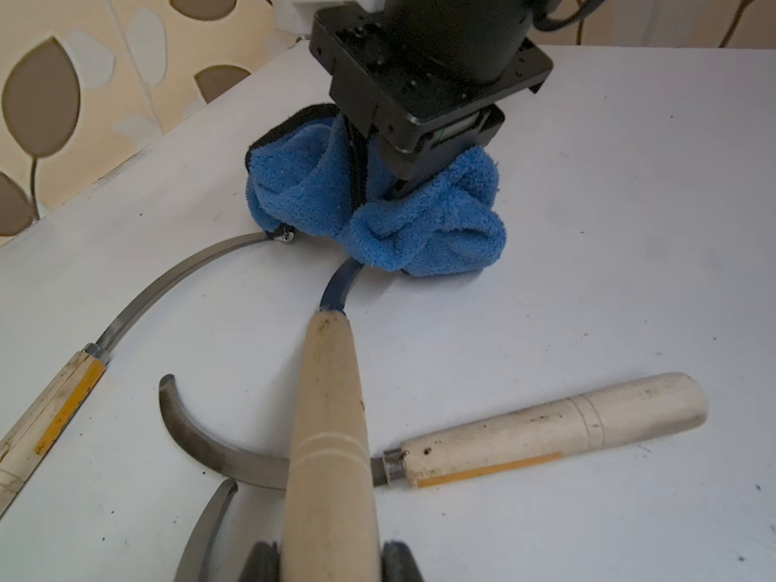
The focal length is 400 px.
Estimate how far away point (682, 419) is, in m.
0.166
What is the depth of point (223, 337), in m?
0.275
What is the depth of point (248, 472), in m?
0.208
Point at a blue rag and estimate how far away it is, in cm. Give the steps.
Pixel: (426, 233)
Edge pixels: (248, 167), (503, 224)
Apparent size = √((503 − 248)² + (224 − 167)²) = 261 px
Actual size ≈ 16.2 cm
Distance = focal length × actual size ÷ apparent size = 400 × 16.2 ÷ 261 = 24.8 cm
